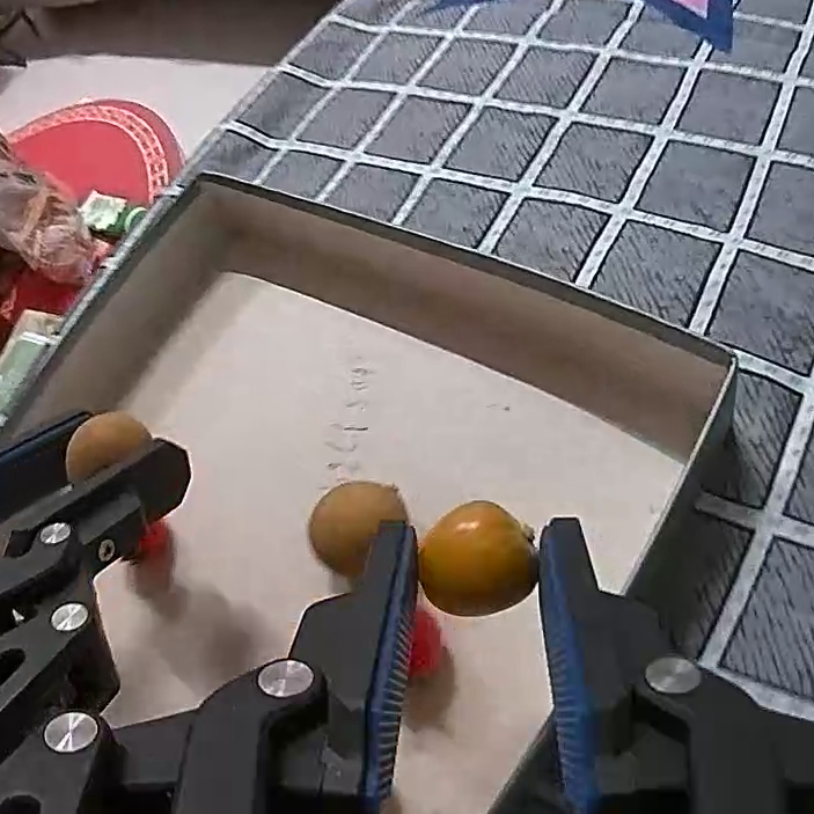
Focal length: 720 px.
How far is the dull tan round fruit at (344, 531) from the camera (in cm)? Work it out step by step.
Real span ~ 2.6 cm
Edges: (321, 560), (384, 484)
Apparent span = sqrt((384 - 321)**2 + (560 - 484)**2) = 99 px
Distance = focal length * real span / apparent span = 720 * 2.6 / 99 = 18.9 cm
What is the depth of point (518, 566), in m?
0.120
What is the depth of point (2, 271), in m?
0.598
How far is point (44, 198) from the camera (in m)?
0.594
